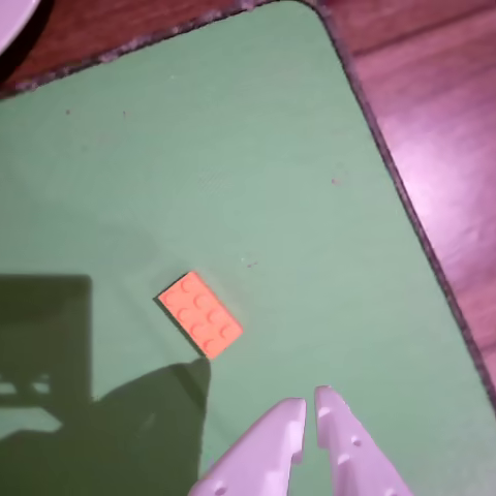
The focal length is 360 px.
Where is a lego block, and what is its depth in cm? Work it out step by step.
Pixel: (204, 317)
Edge pixels: (175, 283), (227, 346)
Size in pixels = √((227 - 175)² + (346 - 283)²) = 82 px
True size ≈ 3.5 cm
Depth = focal length · true size / size in pixels = 360 · 3.5 / 82 = 15.4 cm
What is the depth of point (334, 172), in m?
0.173
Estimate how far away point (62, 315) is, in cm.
15.4
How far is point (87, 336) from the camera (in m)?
0.154
